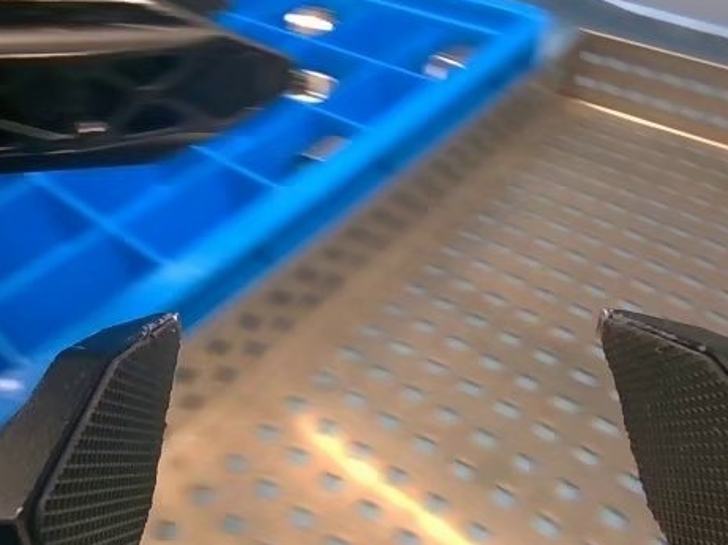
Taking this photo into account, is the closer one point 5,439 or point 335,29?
point 5,439

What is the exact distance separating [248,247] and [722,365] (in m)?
0.189

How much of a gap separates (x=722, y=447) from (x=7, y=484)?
0.078m

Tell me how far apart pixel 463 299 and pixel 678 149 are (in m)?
0.183

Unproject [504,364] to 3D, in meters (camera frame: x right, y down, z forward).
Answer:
(0.055, 0.036, 0.255)

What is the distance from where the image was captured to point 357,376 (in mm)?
247

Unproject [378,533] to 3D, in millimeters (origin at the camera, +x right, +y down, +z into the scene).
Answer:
(4, 84, 204)

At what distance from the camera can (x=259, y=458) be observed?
0.724 ft

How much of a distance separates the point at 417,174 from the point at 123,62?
235 mm

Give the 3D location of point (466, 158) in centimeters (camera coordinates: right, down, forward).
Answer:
(5.5, -6.1, 34.3)

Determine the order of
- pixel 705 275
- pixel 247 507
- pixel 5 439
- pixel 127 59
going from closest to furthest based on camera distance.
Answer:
pixel 5 439 → pixel 127 59 → pixel 247 507 → pixel 705 275

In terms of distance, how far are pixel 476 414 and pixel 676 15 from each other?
0.384 metres

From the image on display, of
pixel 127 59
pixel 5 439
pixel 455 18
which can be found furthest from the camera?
pixel 455 18

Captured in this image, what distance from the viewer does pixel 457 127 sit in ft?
1.134

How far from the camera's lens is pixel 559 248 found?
1.006 feet

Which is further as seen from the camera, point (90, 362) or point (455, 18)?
point (455, 18)

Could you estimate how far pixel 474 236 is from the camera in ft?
1.011

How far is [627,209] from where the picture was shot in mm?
329

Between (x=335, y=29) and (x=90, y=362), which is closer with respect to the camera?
(x=90, y=362)

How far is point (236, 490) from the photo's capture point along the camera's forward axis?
21.2cm

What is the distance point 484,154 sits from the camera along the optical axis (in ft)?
1.141

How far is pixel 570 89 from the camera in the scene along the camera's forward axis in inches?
15.65
